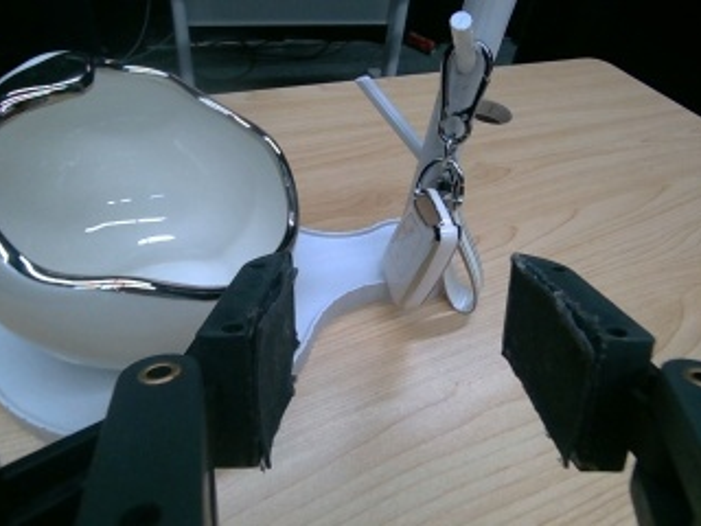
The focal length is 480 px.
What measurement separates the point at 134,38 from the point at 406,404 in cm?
190.3

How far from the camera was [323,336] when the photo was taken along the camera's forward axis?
26.2cm

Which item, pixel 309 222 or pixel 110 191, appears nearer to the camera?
pixel 110 191

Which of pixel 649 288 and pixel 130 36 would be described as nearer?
pixel 649 288

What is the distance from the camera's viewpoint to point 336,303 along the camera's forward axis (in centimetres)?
26.5

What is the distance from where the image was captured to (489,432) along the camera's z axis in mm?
234

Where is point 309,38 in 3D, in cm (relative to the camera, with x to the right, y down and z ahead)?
(-17.3, -95.9, 202.8)

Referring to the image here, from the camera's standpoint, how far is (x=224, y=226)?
0.262 meters

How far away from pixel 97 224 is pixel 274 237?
0.087 meters

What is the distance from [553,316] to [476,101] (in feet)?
0.496

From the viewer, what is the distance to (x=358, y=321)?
0.893 ft

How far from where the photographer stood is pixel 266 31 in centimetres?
196.6

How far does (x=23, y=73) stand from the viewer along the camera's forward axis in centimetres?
16.8

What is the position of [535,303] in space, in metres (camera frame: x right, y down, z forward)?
(0.035, 0.008, 0.089)

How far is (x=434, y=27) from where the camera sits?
215.9 centimetres

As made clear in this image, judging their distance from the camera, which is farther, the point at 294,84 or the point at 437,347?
the point at 294,84

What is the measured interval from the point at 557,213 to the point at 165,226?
0.281 metres
